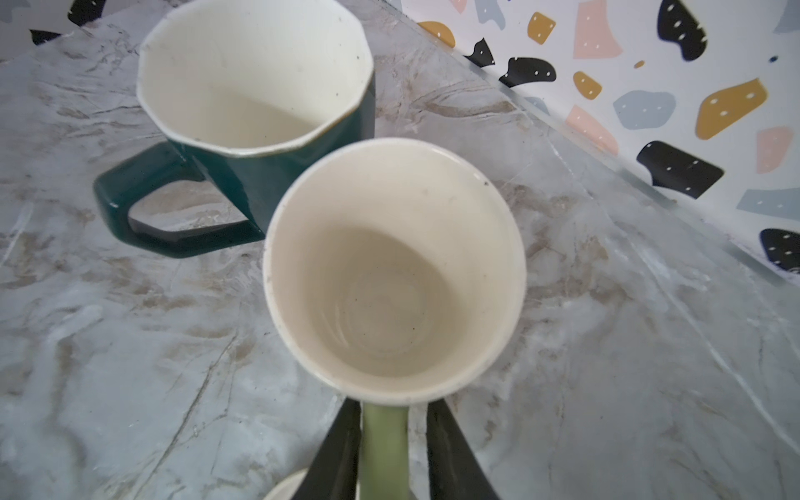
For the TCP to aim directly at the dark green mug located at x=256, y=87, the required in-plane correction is 66 mm left and 91 mm up.
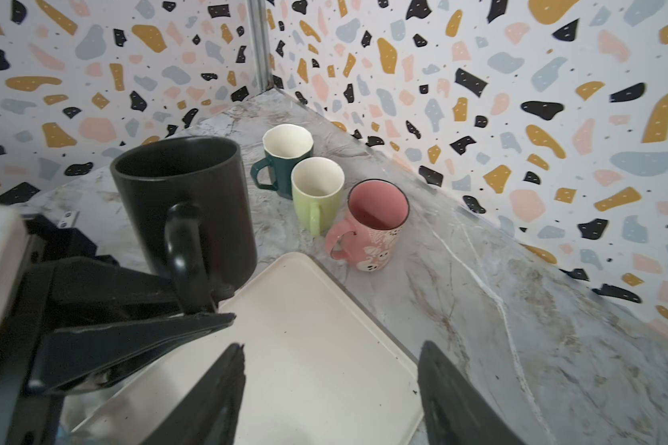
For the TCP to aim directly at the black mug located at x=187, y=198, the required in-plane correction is 85 mm left and 17 mm up.
